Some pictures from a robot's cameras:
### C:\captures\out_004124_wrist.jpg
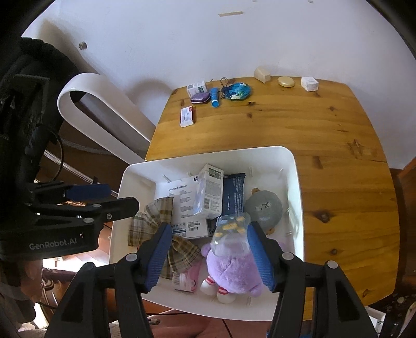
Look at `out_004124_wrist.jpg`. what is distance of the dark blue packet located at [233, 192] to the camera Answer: Approx. 10.4 inches
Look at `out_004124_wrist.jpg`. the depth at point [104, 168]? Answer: Approx. 26.8 inches
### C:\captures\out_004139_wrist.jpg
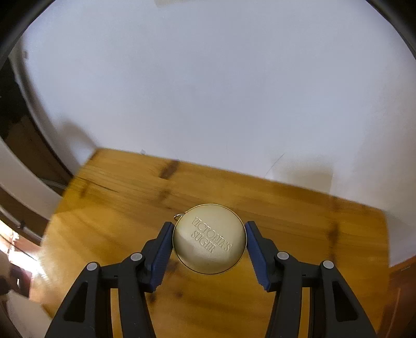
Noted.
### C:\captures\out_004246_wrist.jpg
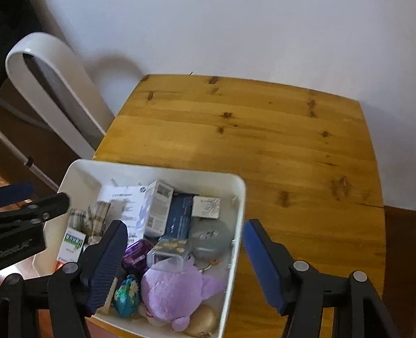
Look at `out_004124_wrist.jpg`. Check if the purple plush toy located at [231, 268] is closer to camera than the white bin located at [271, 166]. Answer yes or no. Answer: Yes
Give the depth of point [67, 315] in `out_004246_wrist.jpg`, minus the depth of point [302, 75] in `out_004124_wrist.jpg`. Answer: -13.1 inches
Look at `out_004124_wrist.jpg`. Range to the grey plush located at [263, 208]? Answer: Approx. 9.5 inches
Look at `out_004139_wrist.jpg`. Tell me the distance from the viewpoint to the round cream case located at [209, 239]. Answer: Approx. 4.0 inches
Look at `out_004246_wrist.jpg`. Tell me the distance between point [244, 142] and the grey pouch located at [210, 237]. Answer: Approx. 8.4 inches
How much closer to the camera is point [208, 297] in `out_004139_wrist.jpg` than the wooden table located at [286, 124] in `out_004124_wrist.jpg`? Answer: 7.5 inches
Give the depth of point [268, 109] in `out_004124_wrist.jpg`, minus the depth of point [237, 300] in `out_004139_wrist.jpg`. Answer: 8.9 inches
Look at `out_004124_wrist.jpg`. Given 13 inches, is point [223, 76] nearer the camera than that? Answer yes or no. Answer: No
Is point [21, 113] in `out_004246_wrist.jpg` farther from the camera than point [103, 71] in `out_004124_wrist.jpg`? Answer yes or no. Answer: Yes
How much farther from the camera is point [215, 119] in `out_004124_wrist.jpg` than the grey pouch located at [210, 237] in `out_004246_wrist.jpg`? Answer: 3.3 inches
